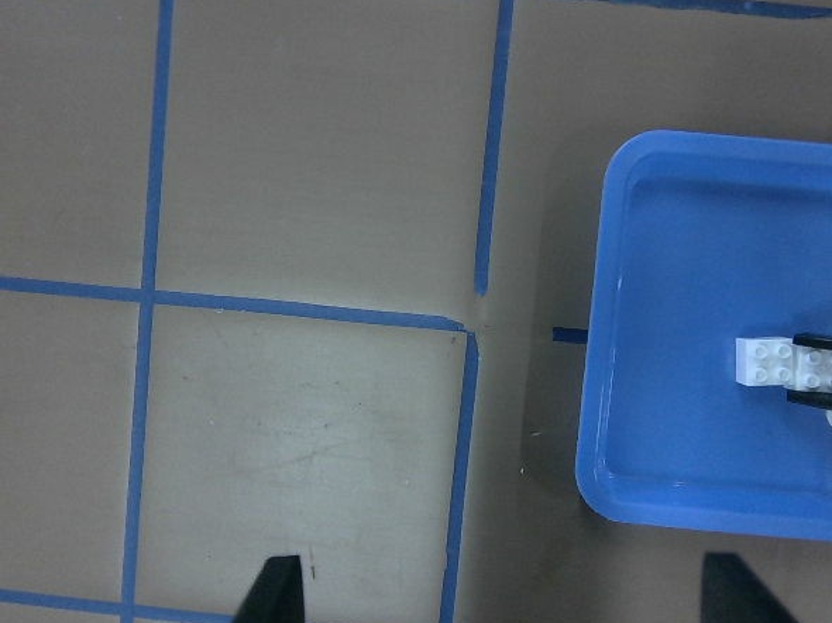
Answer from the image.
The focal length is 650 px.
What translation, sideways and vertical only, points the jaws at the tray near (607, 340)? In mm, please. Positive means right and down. 90, -18
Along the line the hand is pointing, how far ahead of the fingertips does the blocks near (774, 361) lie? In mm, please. 288
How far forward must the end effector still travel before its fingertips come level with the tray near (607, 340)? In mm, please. 282
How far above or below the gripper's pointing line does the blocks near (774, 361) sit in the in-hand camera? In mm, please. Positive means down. -3
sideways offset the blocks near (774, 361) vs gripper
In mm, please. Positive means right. 207
